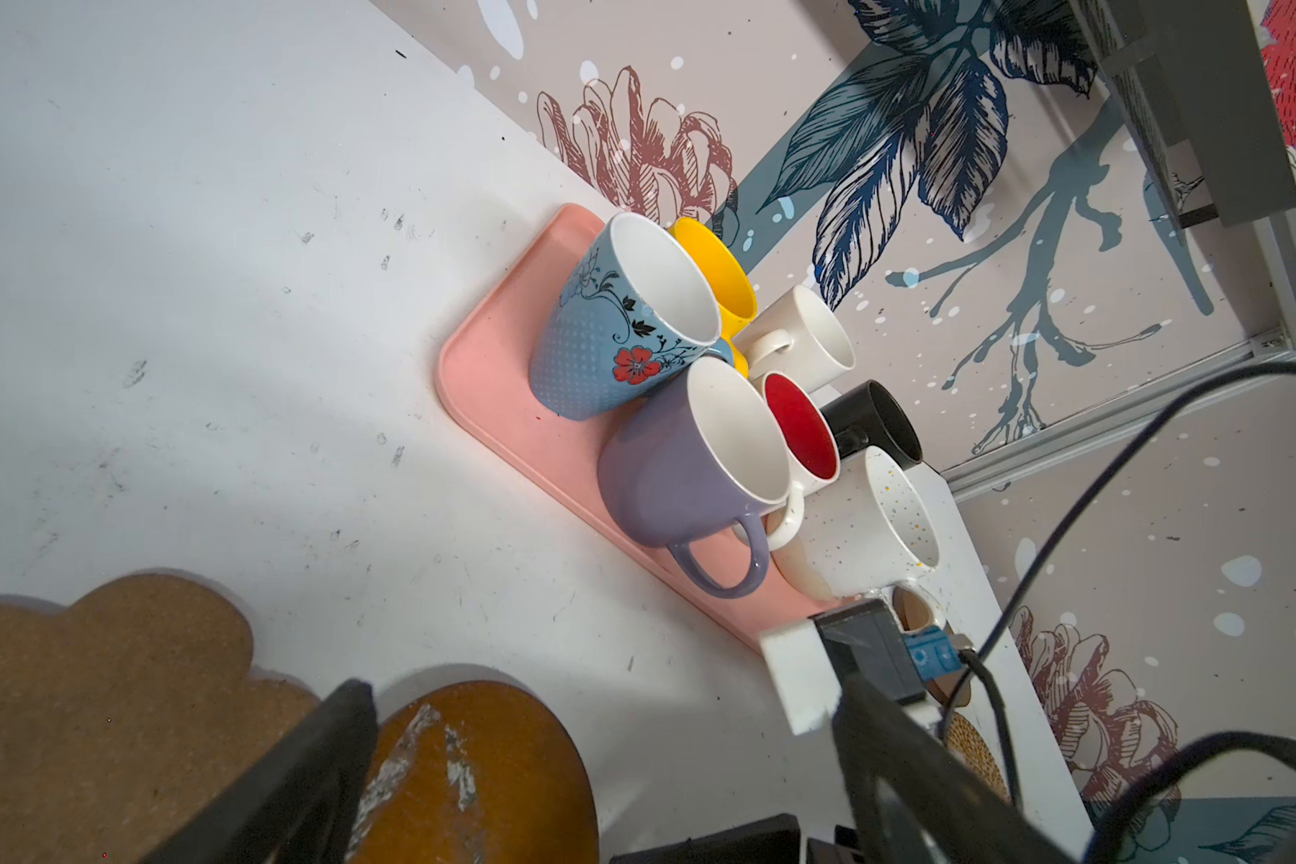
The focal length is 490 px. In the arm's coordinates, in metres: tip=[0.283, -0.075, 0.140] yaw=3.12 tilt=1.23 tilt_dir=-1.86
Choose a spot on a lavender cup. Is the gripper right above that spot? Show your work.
Lavender cup: pixel (668, 479)
Where the gripper would land: (385, 764)
Offset right in the picture ≈ 0.102 m
Offset up in the picture ≈ 0.121 m
Picture right, in the arm's axes = (cos(yaw), sin(yaw)) = (cos(3.12), sin(3.12)) = (-1.000, 0.022)
Picture up, in the arm's axes = (-sin(yaw), cos(yaw)) = (-0.022, -1.000)
Move = offset right × picture right + offset up × picture up = 0.102 × (-1.000, 0.022) + 0.121 × (-0.022, -1.000) = (-0.105, -0.119) m
Goal = tip + move = (0.283, -0.075) + (-0.105, -0.119) = (0.178, -0.194) m
Distance to move = √((-0.105)² + (-0.119)²) = 0.159 m
Lined up (within 0.02 m)? 0.159 ≥ 0.02, so no
